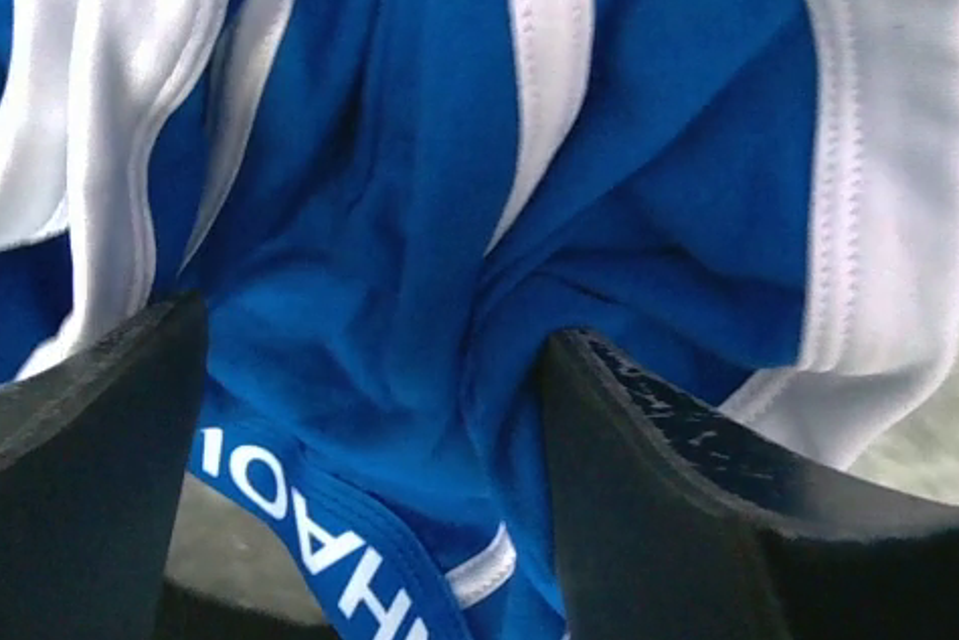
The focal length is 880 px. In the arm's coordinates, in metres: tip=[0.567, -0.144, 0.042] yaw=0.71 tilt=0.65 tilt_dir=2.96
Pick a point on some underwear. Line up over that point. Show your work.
Underwear: pixel (448, 55)
Spot straight below the gripper: (364, 310)
Offset right in the image ≈ 0.016 m
Offset up in the image ≈ 0.047 m
Image right, in the arm's axes = (cos(yaw), sin(yaw)) = (cos(0.71), sin(0.71)) = (0.758, 0.652)
Image up, in the arm's axes = (-sin(yaw), cos(yaw)) = (-0.652, 0.758)
Move = offset right × image right + offset up × image up = 0.016 × (0.758, 0.652) + 0.047 × (-0.652, 0.758) = (-0.019, 0.046) m
Goal = tip + move = (0.567, -0.144) + (-0.019, 0.046) = (0.548, -0.098) m
Length of the move = √((-0.019)² + 0.046²) = 0.050 m
Lined up already (within 0.02 m)? 0.050 ≥ 0.02, so no
